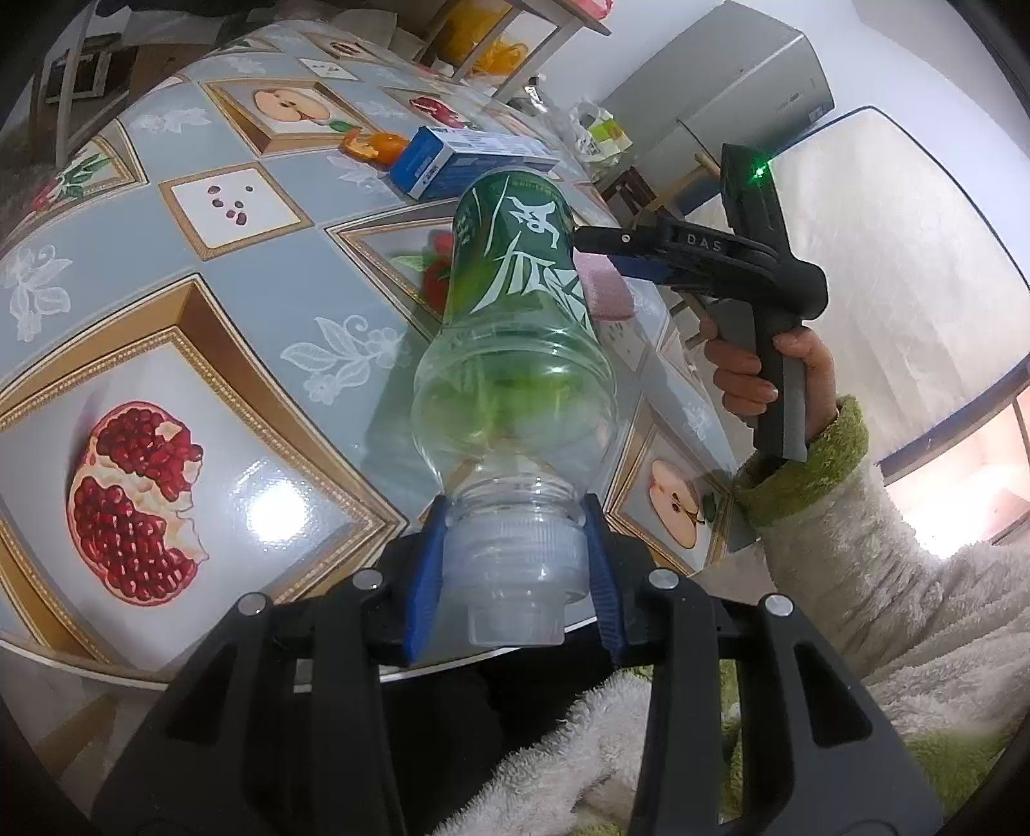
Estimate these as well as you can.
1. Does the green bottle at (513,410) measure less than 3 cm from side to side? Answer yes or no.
no
